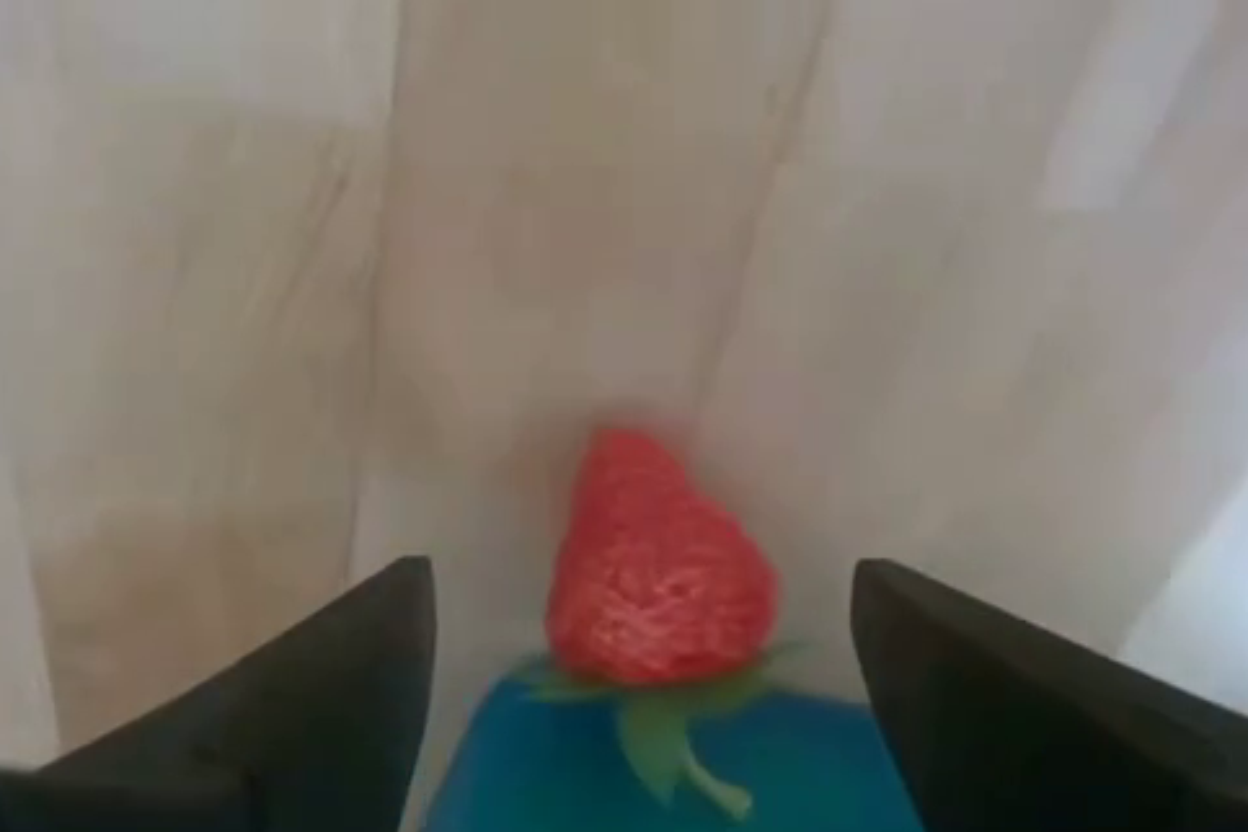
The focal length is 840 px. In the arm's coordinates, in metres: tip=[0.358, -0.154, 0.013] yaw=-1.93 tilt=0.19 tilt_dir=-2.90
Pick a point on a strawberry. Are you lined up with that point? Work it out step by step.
Strawberry: pixel (657, 582)
Spot straight below the gripper: (618, 564)
Error right in the picture ≈ 0.005 m
Error up in the picture ≈ -0.002 m
Picture right, in the arm's axes = (cos(yaw), sin(yaw)) = (cos(-1.93), sin(-1.93)) = (-0.352, -0.936)
Picture up, in the arm's axes = (-sin(yaw), cos(yaw)) = (0.936, -0.352)
Move = error right × picture right + error up × picture up = 0.005 × (-0.352, -0.936) + (-0.002) × (0.936, -0.352) = (-0.004, -0.004) m
New position = tip + move = (0.358, -0.154) + (-0.004, -0.004) = (0.354, -0.158) m
Length of the move = √((-0.004)² + (-0.004)²) = 0.006 m
Lined up (within 0.02 m)? 0.006 < 0.02, so yes
